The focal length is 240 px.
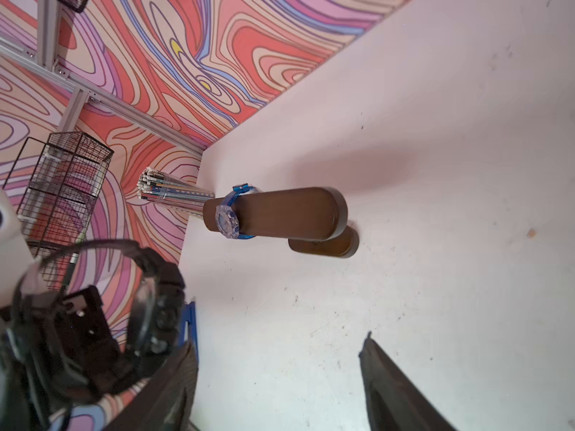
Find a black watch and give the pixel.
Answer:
(156, 299)

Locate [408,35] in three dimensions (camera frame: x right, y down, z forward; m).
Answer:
(0.195, -0.272, 0.396)

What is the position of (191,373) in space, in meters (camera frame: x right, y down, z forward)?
(-0.035, 0.054, 0.088)

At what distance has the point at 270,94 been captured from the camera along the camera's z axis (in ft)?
2.186

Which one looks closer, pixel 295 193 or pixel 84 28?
pixel 295 193

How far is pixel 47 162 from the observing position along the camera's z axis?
598 millimetres

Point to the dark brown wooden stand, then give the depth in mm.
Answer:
(284, 212), 248 mm

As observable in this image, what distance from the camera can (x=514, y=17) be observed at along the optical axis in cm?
29.5

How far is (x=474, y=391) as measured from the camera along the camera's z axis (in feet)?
0.747

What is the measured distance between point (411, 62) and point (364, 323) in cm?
36.8

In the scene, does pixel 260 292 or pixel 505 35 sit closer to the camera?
pixel 505 35

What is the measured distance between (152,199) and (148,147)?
0.959 ft

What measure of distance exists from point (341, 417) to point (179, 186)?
579mm

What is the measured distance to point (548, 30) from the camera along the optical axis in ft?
0.881

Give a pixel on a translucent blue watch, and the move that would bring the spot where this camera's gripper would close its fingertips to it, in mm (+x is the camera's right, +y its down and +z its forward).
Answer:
(226, 219), offset (-74, -45, 201)

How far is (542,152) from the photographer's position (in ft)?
0.799

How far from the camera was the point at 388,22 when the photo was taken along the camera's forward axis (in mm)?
434

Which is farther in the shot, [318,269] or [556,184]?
[318,269]

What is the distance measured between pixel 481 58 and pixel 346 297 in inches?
13.12

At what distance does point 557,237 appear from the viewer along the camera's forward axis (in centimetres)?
22.0
